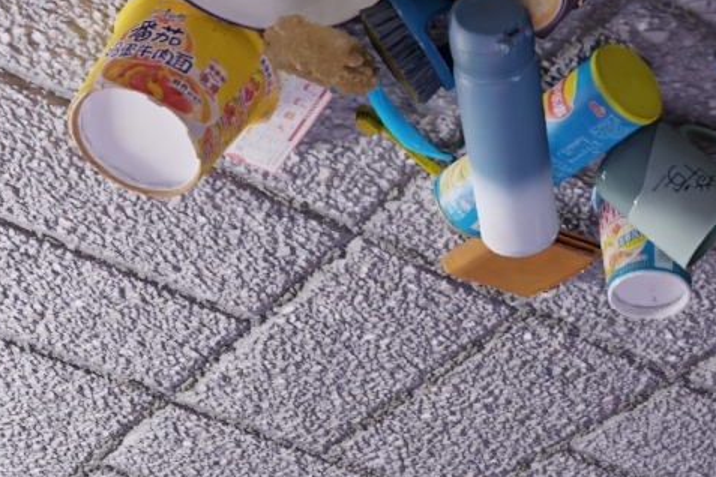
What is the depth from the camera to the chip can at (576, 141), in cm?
112.8
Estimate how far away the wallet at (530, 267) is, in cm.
126.3
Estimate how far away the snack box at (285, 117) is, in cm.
113.0
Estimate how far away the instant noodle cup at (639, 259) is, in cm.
119.2
